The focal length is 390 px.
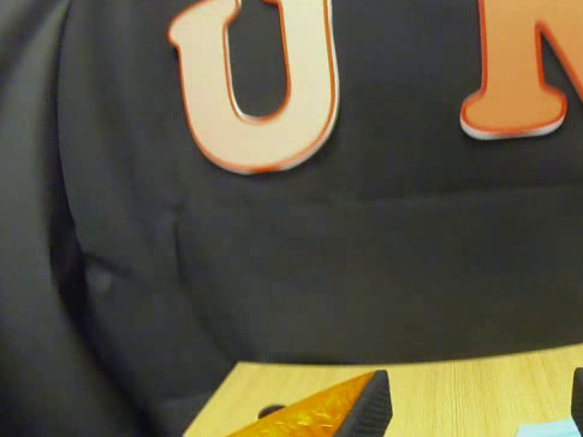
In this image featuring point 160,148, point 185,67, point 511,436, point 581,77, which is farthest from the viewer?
point 160,148

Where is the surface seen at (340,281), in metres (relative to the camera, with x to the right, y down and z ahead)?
(0.070, 0.105, 0.563)

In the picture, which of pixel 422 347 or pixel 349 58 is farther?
pixel 422 347

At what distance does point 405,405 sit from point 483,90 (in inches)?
19.13

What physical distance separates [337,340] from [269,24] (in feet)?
1.815

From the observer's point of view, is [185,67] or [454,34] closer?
[454,34]

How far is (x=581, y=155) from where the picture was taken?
0.340m

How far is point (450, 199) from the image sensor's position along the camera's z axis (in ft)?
1.437

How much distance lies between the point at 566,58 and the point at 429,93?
0.165 metres

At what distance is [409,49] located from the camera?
39.4 cm

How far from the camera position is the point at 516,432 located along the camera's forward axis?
34.1cm

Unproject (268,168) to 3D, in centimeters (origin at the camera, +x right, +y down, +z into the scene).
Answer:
(-3.4, -7.6, 53.7)

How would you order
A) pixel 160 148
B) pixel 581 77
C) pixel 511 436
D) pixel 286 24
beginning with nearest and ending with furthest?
pixel 581 77
pixel 511 436
pixel 286 24
pixel 160 148

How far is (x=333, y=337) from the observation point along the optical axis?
62.4cm

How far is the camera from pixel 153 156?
0.650m

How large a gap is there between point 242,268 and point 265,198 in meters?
0.150

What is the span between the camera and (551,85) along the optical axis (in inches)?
12.87

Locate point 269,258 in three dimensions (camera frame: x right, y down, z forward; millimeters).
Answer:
(-36, 69, 603)

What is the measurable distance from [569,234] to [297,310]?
1.437 feet

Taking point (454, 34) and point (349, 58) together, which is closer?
point (454, 34)

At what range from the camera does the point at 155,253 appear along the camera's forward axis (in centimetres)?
71.0

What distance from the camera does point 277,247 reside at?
587 millimetres

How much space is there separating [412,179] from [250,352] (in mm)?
507
